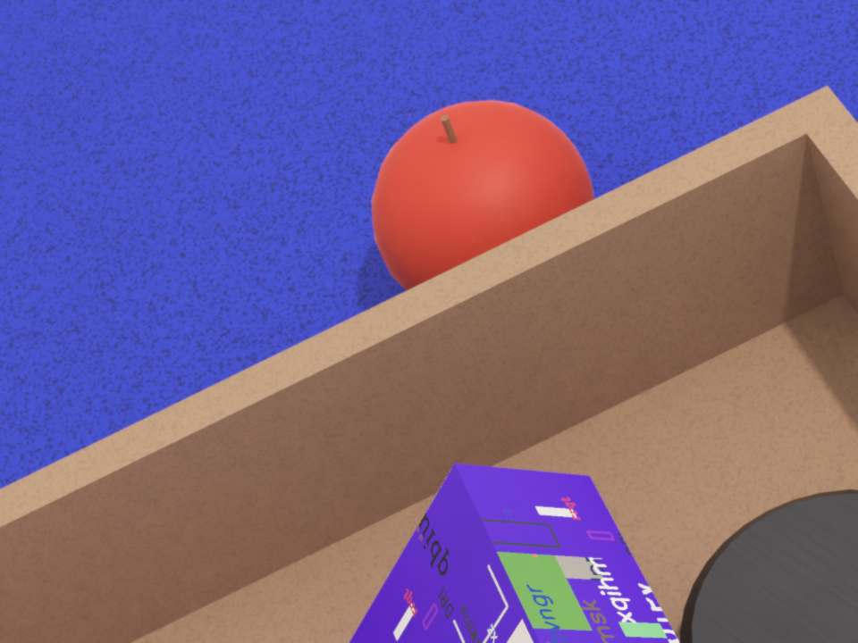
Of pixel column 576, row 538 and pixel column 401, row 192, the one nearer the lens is pixel column 576, row 538.
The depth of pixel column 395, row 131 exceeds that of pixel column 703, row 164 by sixteen centimetres.
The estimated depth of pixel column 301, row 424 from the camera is fifty-seven centimetres.
